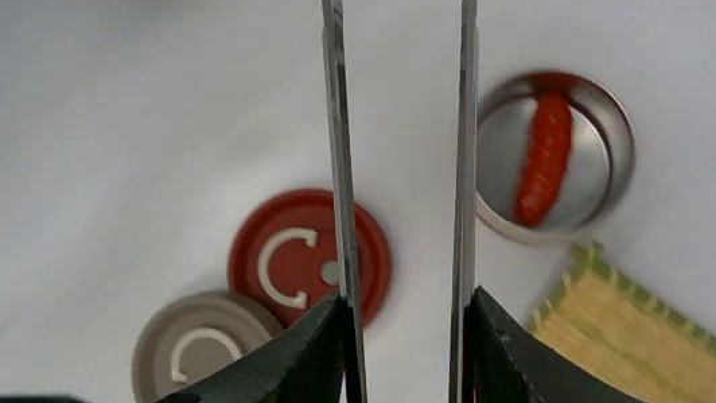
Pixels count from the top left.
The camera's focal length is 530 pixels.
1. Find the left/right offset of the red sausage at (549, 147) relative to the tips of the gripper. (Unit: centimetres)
9.1 cm to the right.
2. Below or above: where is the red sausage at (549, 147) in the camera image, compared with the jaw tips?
Above.
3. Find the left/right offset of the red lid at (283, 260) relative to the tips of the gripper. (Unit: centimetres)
9.2 cm to the left.
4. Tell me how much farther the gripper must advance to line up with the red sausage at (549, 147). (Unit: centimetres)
18.6 cm.
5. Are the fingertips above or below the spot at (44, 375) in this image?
Above.
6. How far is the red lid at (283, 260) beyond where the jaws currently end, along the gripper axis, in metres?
0.141 m.
